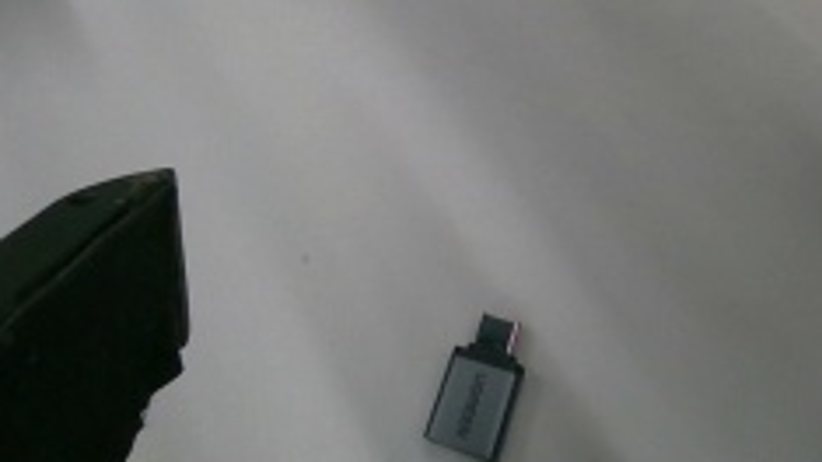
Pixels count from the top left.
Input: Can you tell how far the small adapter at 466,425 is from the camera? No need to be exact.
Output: 14 cm
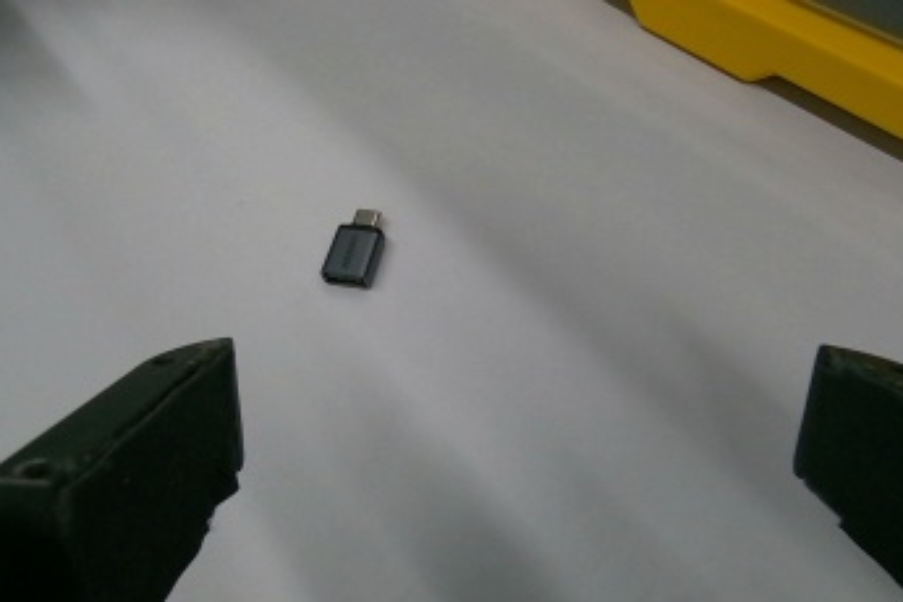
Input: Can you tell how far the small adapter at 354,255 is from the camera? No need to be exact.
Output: 17 cm
